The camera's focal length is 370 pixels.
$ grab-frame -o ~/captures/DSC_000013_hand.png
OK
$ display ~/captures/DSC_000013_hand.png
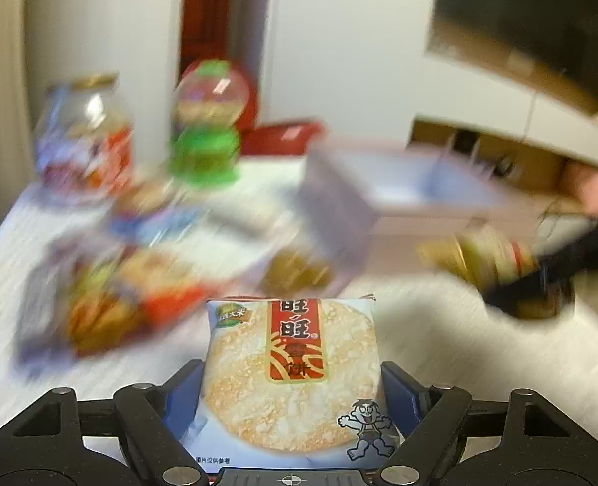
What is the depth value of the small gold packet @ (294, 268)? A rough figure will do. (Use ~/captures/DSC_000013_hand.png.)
0.28 m

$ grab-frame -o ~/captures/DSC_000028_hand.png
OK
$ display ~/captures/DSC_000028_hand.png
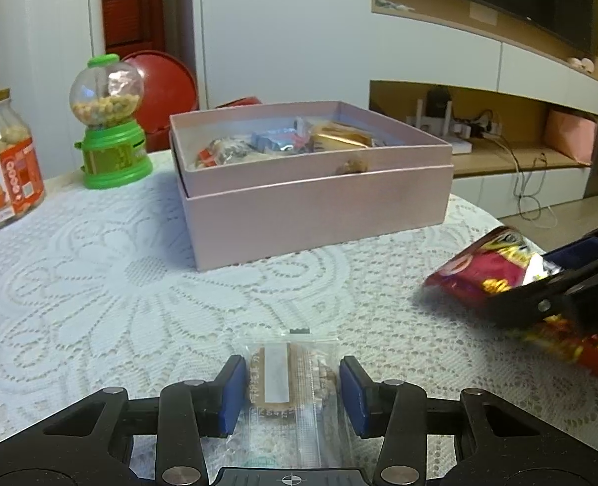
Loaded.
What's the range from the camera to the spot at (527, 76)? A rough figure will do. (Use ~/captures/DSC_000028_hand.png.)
1.16 m

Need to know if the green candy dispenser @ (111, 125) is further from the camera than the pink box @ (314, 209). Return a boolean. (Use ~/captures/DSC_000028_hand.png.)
true

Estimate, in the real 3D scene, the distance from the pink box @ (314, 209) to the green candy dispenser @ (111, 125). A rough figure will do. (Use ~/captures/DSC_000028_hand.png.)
0.27 m

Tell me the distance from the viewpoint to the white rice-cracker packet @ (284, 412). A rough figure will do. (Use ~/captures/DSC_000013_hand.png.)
0.11 m

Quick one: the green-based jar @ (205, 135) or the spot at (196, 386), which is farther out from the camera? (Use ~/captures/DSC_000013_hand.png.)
the green-based jar @ (205, 135)

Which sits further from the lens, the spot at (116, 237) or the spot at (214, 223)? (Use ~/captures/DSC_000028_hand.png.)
the spot at (116, 237)

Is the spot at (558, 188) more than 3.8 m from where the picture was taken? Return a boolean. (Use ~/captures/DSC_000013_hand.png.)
false

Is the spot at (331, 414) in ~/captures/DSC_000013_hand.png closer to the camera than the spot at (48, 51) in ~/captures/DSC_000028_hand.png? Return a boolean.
true

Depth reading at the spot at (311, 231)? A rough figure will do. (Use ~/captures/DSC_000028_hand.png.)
0.25 m

